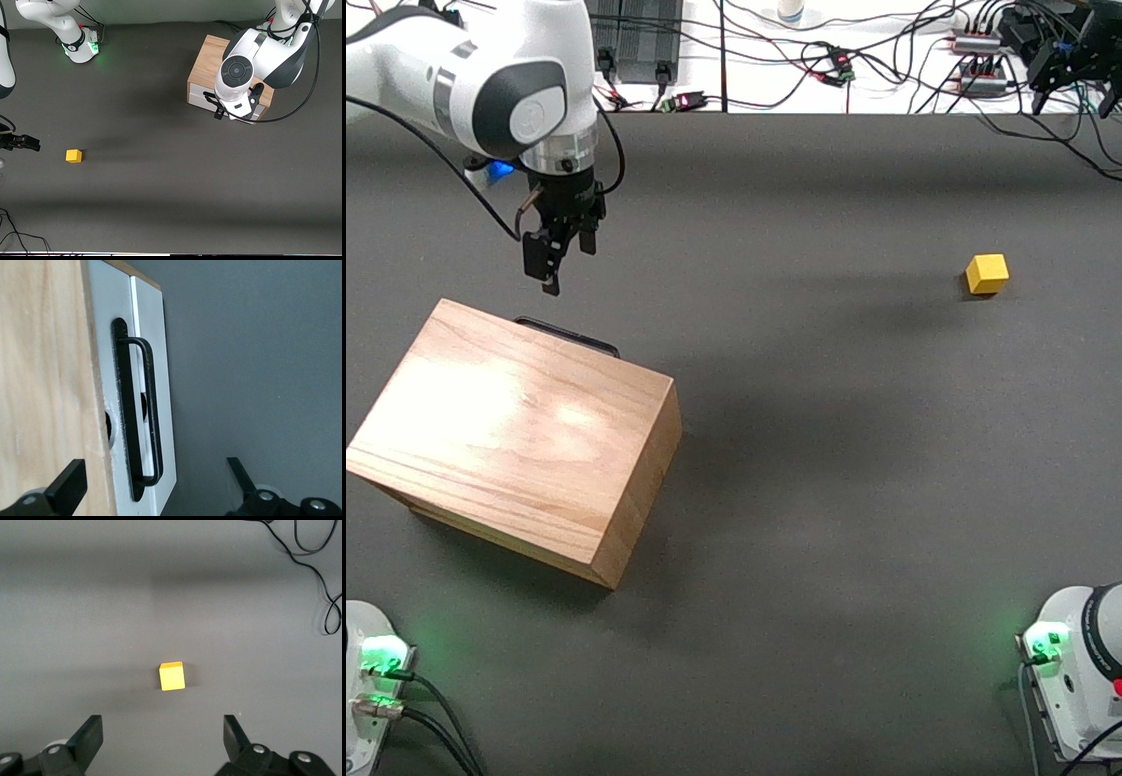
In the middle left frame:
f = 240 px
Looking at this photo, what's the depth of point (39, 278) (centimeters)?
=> 20.3
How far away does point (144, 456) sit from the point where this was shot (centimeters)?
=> 28.0
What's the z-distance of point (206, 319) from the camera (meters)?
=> 0.372
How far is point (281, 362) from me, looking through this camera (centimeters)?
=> 35.3
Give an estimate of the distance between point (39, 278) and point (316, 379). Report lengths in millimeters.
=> 362
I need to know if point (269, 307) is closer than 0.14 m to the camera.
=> No.
